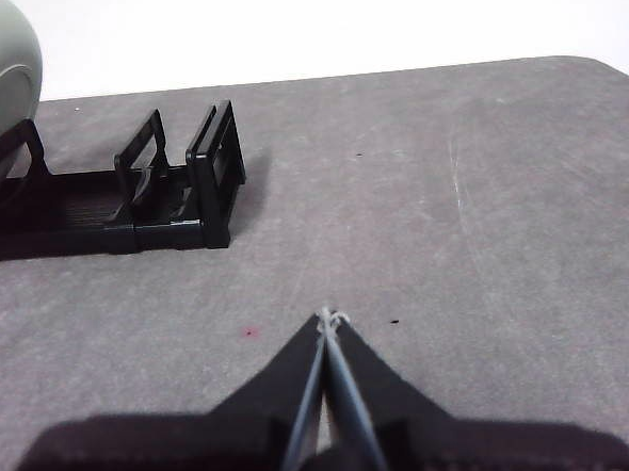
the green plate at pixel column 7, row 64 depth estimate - 35.9 centimeters
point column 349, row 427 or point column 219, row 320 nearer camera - Point column 349, row 427
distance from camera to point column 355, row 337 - 11.2 centimeters
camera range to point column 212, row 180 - 34.7 centimeters
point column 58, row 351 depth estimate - 29.6 centimeters
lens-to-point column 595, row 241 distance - 34.0 centimeters
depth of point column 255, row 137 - 55.6 centimeters
